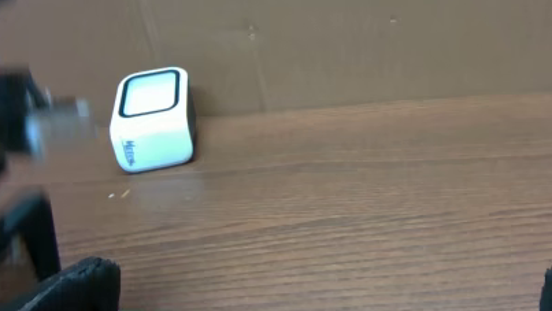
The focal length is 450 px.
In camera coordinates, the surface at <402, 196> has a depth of 16.5 in.
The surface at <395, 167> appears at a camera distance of 18.3 in.
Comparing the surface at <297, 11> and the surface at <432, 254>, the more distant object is the surface at <297, 11>.
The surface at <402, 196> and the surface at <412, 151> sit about 3.4 in from each other.
